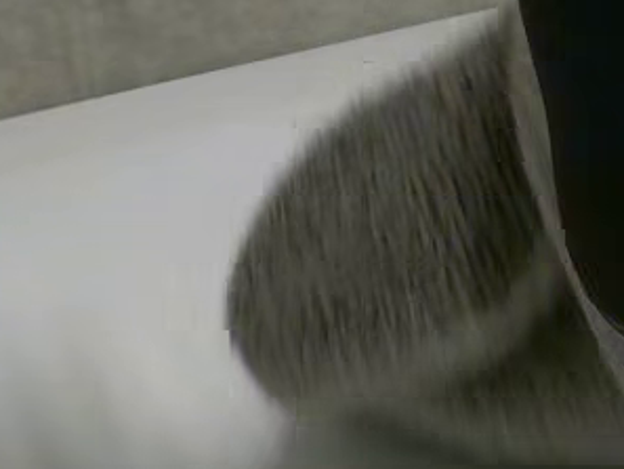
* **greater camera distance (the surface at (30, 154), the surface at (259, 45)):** surface at (259, 45)
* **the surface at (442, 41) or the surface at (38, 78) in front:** surface at (38, 78)
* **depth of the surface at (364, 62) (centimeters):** 75.7
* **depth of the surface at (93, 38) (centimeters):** 70.0
